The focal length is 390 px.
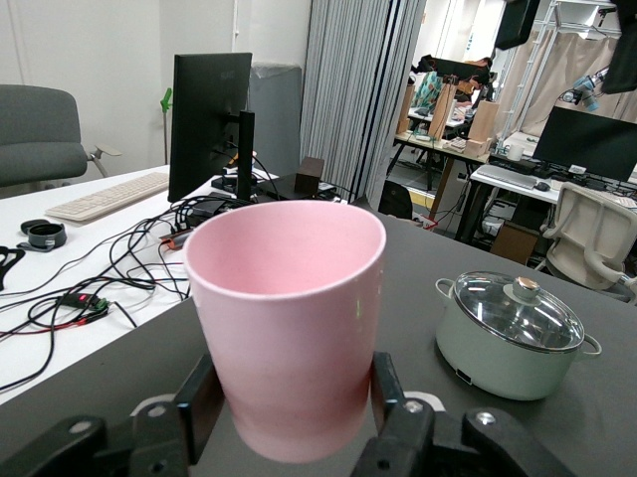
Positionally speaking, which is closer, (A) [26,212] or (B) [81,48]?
(A) [26,212]

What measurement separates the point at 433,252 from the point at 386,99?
1480 mm

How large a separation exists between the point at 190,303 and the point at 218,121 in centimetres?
48.6

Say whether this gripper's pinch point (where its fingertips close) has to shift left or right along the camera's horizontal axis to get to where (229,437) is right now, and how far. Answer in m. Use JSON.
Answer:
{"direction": "left", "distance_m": 0.123}

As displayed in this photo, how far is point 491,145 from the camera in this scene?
257.0 cm

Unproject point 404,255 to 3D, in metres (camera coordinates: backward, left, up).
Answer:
(-1.141, -0.245, -0.039)

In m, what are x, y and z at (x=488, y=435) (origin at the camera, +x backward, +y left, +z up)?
(-0.098, -0.043, -0.050)

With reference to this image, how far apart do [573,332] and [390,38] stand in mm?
2039

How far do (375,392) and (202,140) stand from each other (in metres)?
0.91

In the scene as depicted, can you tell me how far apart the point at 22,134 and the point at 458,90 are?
2.60 metres

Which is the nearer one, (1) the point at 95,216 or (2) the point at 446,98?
(1) the point at 95,216

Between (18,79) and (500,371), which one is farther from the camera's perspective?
(18,79)

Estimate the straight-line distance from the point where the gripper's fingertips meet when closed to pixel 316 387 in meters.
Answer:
0.05

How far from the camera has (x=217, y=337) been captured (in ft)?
0.39

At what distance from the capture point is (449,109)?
2.70 meters

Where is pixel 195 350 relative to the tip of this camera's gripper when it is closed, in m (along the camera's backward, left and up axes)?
(-0.521, 0.215, -0.130)

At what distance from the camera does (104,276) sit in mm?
830

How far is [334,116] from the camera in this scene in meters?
2.56

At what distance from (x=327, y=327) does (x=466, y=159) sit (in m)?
2.67

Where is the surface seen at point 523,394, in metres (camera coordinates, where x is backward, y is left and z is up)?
(-0.675, -0.355, -0.268)

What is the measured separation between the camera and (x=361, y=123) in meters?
2.48

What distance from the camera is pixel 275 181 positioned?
4.495ft

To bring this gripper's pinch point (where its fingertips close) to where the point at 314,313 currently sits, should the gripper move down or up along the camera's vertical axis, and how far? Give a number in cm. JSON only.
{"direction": "up", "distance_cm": 4.3}

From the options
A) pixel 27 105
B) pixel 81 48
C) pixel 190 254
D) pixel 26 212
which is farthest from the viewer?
pixel 81 48

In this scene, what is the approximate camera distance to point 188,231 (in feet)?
3.32

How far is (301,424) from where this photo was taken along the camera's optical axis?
0.13 metres

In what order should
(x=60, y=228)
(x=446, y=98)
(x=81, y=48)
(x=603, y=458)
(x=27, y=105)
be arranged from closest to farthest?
(x=603, y=458), (x=60, y=228), (x=27, y=105), (x=81, y=48), (x=446, y=98)
